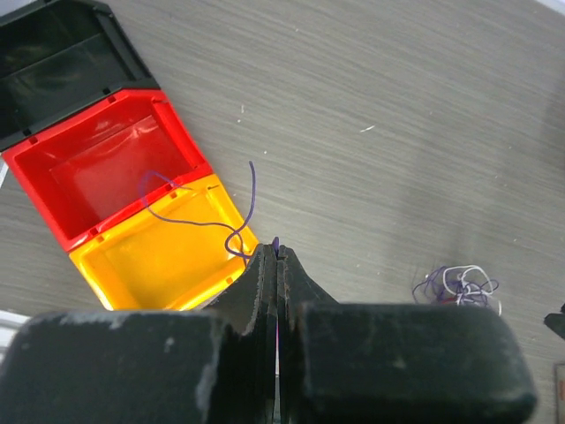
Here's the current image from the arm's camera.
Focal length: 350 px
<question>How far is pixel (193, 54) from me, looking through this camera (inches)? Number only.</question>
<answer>18.4</answer>
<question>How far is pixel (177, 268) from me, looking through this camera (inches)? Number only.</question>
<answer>17.6</answer>
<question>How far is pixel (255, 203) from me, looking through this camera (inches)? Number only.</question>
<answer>18.7</answer>
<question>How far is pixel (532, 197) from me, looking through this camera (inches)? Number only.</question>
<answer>22.6</answer>
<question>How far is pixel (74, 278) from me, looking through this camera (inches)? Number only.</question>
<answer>16.6</answer>
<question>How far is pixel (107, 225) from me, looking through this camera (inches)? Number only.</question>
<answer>14.2</answer>
